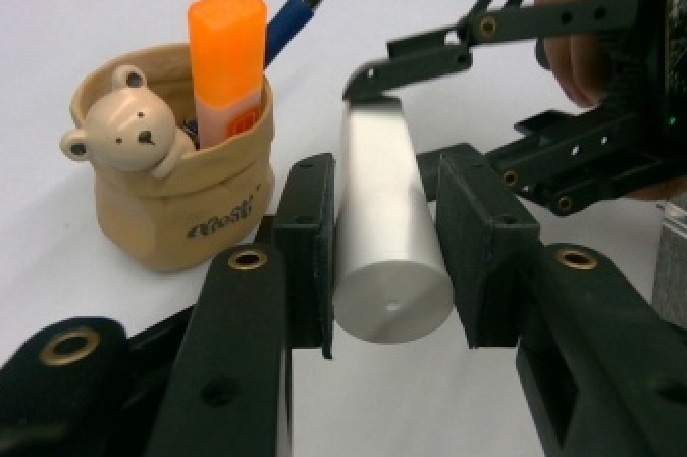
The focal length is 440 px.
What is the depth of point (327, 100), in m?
0.307
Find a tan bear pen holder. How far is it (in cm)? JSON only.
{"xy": [178, 211], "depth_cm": 18.0}
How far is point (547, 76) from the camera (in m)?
0.366
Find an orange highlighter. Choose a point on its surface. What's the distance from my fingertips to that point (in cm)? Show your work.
Where the fingertips would meet: at (375, 193), depth ≈ 10.8 cm
Orange highlighter: at (229, 15), depth ≈ 14.2 cm
Ahead = object depth - fingertip depth = 14.2 - 10.8 = 3.4 cm
Right of the fingertips ≈ -4.6 cm
Down from the fingertips ≈ -5.9 cm
Distance = √(ahead² + right² + down²) = √(3.4² + (-4.6)² + (-5.9)²) = 8.2 cm
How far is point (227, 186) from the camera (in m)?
0.187
